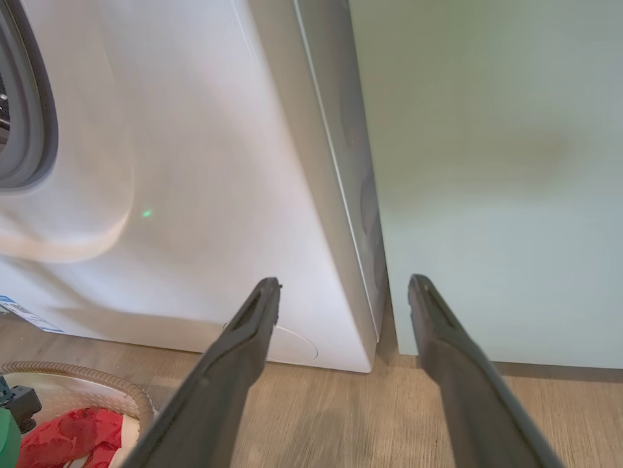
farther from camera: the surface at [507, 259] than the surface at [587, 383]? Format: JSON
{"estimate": false}

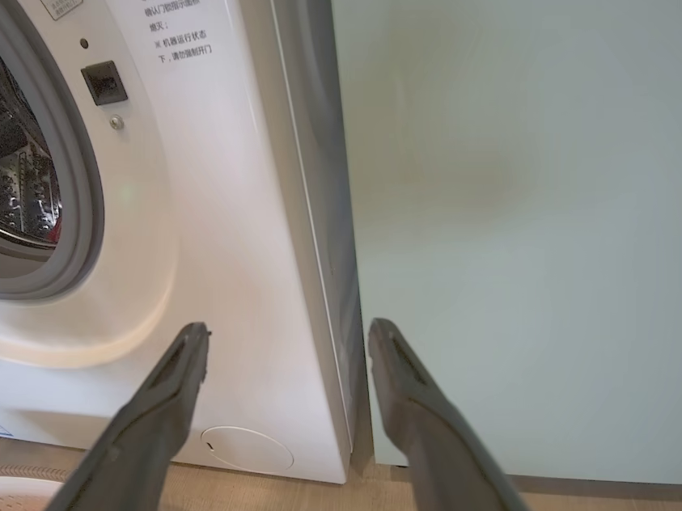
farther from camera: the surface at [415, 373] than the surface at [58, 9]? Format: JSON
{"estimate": false}

